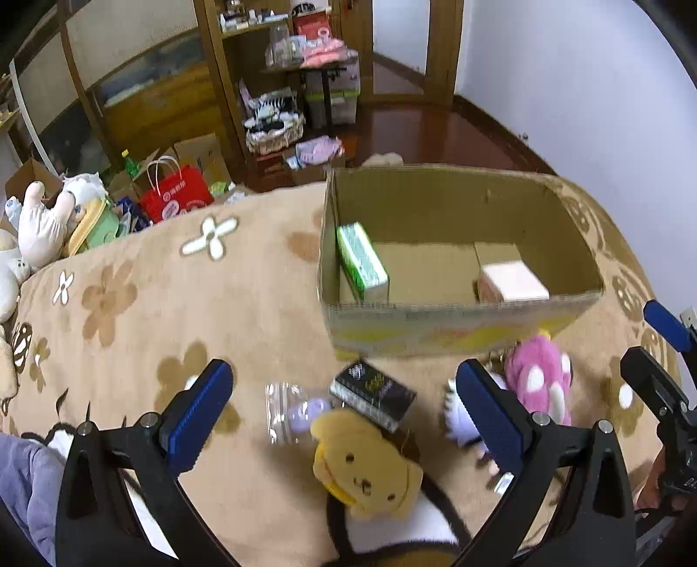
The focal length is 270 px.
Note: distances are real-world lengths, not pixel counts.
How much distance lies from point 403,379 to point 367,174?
0.639 ft

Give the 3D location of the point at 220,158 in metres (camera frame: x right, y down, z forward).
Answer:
(-0.540, -0.549, 0.992)

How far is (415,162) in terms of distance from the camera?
1199 mm

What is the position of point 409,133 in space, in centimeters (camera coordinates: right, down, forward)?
(38.4, -88.9, 137.3)

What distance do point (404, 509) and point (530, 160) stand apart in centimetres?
171.3

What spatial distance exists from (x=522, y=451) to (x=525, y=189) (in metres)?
0.279

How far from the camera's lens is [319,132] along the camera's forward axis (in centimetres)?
126.6

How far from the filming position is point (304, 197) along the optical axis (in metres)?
0.379

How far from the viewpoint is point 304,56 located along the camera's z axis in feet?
2.488

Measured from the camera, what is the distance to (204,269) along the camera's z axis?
322mm

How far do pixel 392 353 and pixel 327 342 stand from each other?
67mm

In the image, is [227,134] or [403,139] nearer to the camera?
[227,134]

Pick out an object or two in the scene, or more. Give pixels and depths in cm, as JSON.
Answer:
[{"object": "green tissue pack", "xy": [363, 262], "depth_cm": 23.8}, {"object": "black packet", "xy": [373, 393], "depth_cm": 20.1}, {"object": "pink-white roll-shaped soft toy", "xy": [512, 281], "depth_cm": 21.9}, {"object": "blanket", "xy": [131, 305], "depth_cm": 29.8}, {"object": "yellow bear plush", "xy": [366, 476], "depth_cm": 16.3}, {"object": "red bag", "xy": [177, 199], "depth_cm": 75.1}]

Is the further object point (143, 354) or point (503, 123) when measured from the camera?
point (503, 123)

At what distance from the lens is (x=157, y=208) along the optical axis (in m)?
0.706

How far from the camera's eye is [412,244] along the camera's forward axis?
31.8cm

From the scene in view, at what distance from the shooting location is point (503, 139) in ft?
4.378

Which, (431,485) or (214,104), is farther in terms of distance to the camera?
(214,104)
